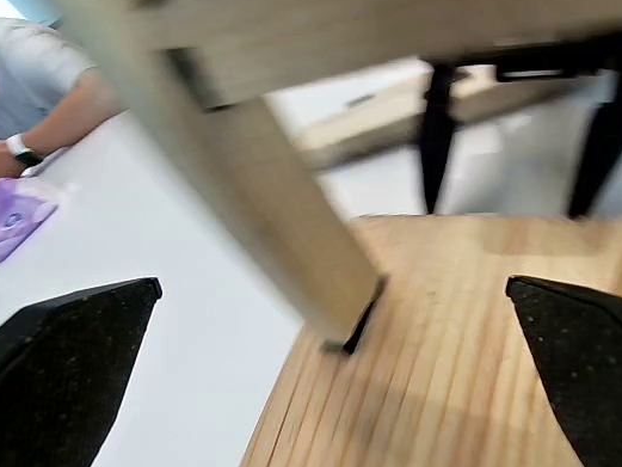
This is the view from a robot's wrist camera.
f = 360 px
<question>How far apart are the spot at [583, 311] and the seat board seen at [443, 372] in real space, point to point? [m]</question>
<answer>About 0.069 m, straight-line.</answer>
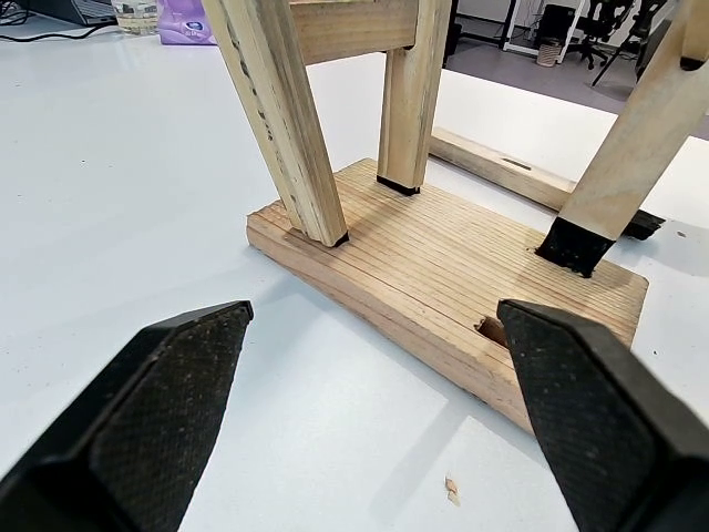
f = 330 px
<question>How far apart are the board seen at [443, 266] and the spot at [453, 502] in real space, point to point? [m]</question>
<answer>About 0.125 m, straight-line.</answer>
